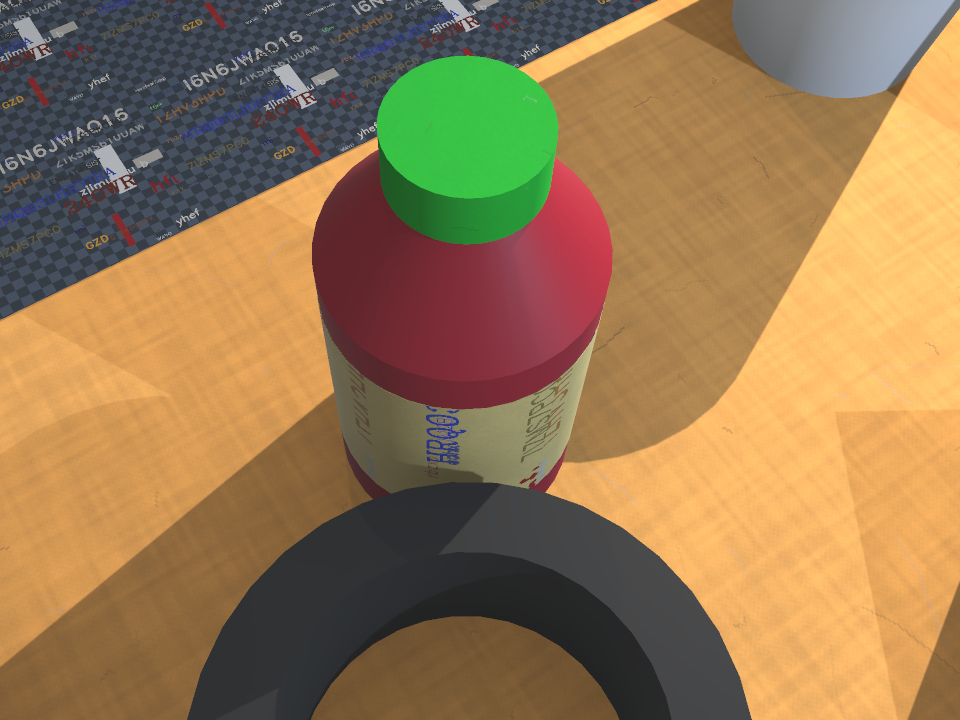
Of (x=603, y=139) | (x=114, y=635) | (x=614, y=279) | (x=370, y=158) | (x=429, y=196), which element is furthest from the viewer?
(x=603, y=139)

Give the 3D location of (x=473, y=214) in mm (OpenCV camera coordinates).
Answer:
(-1, -24, 182)

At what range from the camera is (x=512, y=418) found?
0.222m

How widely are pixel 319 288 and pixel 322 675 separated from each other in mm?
89

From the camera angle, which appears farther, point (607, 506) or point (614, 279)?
point (614, 279)

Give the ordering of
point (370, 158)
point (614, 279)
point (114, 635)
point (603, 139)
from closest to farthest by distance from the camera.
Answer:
point (370, 158) → point (114, 635) → point (614, 279) → point (603, 139)

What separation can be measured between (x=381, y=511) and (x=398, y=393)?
1.12 inches

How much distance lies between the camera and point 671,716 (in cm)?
21.0

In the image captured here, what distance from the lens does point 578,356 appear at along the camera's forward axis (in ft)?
0.717

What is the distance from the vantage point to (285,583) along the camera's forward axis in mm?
220

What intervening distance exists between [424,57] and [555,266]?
50.06 inches

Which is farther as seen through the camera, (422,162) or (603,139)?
(603,139)

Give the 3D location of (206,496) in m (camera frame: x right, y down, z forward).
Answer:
(-0.068, 0.034, 0.278)

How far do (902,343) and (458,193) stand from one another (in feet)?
0.577

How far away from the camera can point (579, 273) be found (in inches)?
8.10

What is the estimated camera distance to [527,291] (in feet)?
0.650

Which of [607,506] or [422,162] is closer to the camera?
[422,162]

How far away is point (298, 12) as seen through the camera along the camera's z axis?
4.736ft

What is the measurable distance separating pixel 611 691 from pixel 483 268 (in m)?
0.112

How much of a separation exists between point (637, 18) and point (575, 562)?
20.4 centimetres

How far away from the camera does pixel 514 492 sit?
9.07 inches

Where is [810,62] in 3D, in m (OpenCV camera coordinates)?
(0.099, -0.089, 0.334)

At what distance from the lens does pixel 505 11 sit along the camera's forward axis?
1.457 meters
